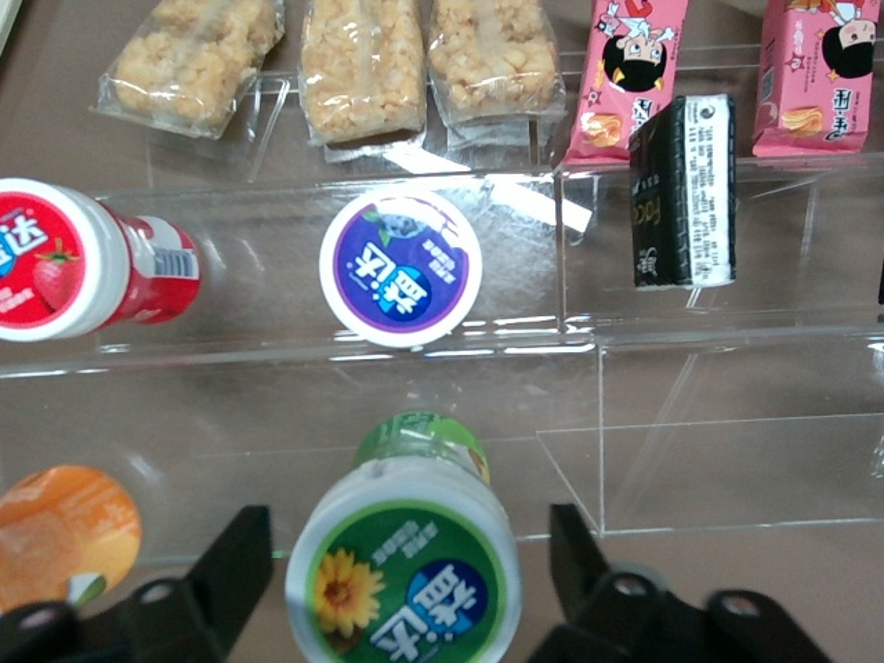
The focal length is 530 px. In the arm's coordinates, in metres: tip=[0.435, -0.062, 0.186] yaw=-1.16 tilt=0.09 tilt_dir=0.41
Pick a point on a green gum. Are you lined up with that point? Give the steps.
Green gum: at (405, 575)
Where the gripper would land: (414, 515)
Offset right in the image ≈ 0.000 m
Offset up in the image ≈ -0.001 m
Image right, in the arm's axes = (cos(yaw), sin(yaw)) = (cos(-1.16), sin(-1.16)) = (0.399, -0.917)
Image up, in the arm's axes = (-sin(yaw), cos(yaw)) = (0.917, 0.399)
Move = offset right × image right + offset up × image up = 0.000 × (0.399, -0.917) + (-0.001) × (0.917, 0.399) = (-0.001, 0.000) m
New position = tip + move = (0.435, -0.062) + (-0.001, 0.000) = (0.434, -0.062) m
Distance to move = √((-0.001)² + 0.000²) = 0.001 m
Lined up (within 0.02 m)? 0.001 < 0.02, so yes
